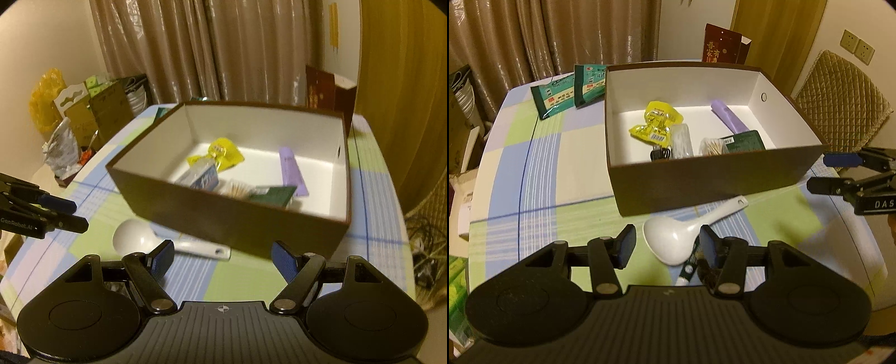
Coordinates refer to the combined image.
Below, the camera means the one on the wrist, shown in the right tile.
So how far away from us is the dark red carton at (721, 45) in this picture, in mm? Maybe 446mm.
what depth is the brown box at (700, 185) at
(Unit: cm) Roughly 26.7cm.
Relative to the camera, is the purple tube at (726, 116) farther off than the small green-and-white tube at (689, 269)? Yes
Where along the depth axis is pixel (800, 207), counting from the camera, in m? Pixel (800, 207) sits about 0.328m away.
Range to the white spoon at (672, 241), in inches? The depth is 10.6in.
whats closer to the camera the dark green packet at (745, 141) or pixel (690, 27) The dark green packet at (745, 141), it seems.
